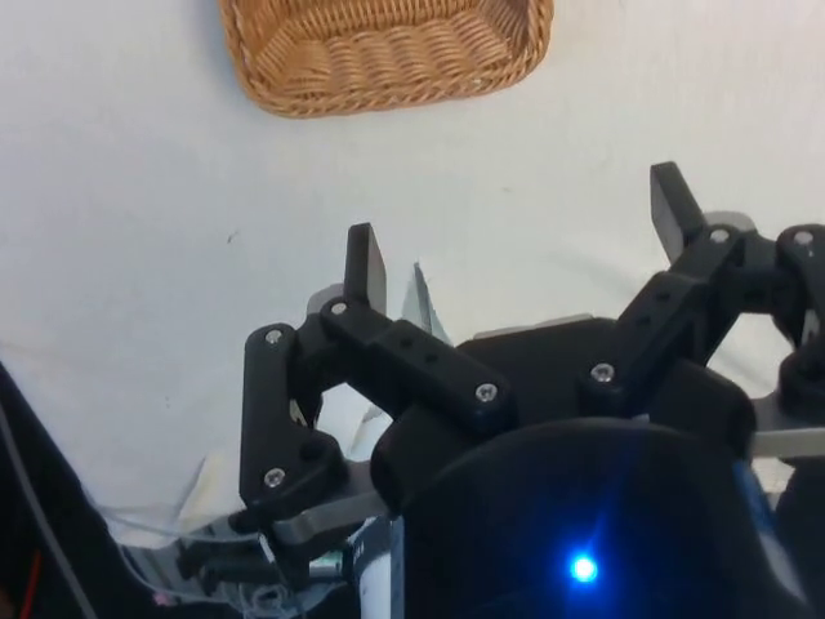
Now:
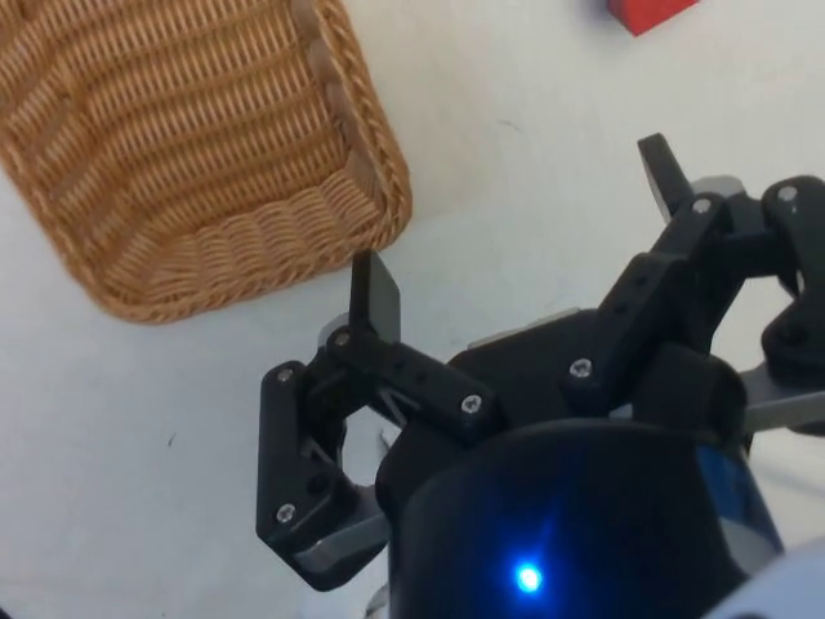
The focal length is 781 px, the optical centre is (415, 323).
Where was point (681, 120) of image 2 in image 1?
[748, 30]
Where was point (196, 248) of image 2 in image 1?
[327, 54]
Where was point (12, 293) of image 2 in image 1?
[127, 63]
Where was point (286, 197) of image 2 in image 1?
[417, 24]
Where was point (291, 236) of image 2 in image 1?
[423, 60]
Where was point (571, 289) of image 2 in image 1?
[615, 161]
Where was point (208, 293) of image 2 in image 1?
[344, 97]
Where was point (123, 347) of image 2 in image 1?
[214, 138]
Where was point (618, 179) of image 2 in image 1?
[684, 70]
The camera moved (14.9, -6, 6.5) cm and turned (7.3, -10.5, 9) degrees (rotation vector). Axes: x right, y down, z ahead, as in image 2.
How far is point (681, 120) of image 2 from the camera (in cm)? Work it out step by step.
In image 1: (748, 30)
Lens distortion: small
Corrected for the turn = (748, 30) rotated by (-7.3, 10.5, -9) degrees = (866, 55)
Parallax in x = 866 − 681 = 185 px
Pixels from centre = 866 − 415 = 451 px
Depth = (focal length × move right − pixels from centre × move ahead) ÷ parallax = (781 × 14.9 − 451 × 6.5) ÷ 185 = (11636.9 − 2931.5) ÷ 185 = 8705.4 ÷ 185 = 47.1 cm
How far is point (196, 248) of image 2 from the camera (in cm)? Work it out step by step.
In image 1: (327, 54)
Lens distortion: small
Corrected for the turn = (327, 54) rotated by (-7.3, 10.5, -9) degrees = (439, 168)
Parallax in x = 439 − 196 = 243 px
Pixels from centre = 439 − 415 = 24 px
Depth = (focal length × move right − pixels from centre × move ahead) ÷ parallax = (781 × 14.9 − 24 × 6.5) ÷ 243 = (11636.9 − 156) ÷ 243 = 11480.9 ÷ 243 = 47.2 cm
